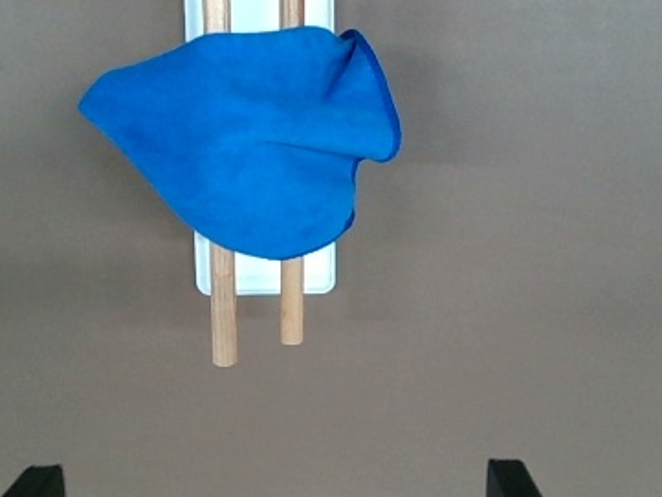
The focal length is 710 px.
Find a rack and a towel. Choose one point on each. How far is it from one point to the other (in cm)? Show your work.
Rack: pixel (219, 318), depth ≈ 42.0 cm
Towel: pixel (255, 134), depth ≈ 37.4 cm
Offset in the image plane ≈ 10.7 cm
Depth offset = 42.0 − 37.4 = 4.6 cm
Straight-line distance = √(offset in the image plane² + depth offset²) = √(10.7² + 4.6²) = 11.6 cm
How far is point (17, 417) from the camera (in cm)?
56.3
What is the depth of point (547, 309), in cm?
56.6
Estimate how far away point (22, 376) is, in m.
0.56
